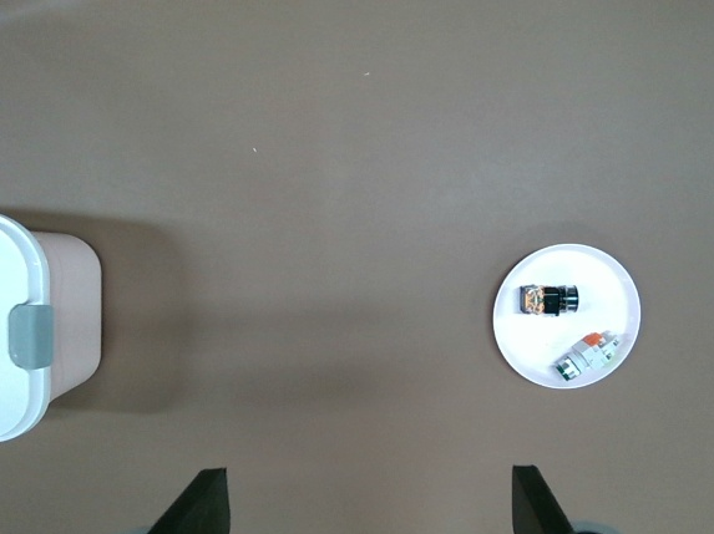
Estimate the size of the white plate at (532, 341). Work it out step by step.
Real size ≈ 18.5 cm
Edges: (494, 316), (639, 316)
Apparent size = 639 − 494 = 145 px
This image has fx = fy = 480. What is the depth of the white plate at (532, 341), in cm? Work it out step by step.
Distance = focal length × real size / apparent size = 480 × 18.5 / 145 = 61.2 cm
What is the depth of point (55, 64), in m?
0.592
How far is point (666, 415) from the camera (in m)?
0.635
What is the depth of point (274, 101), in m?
0.593
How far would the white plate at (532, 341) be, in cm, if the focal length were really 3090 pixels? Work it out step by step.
Distance = focal length × real size / apparent size = 3090 × 18.5 / 145 = 394.2 cm
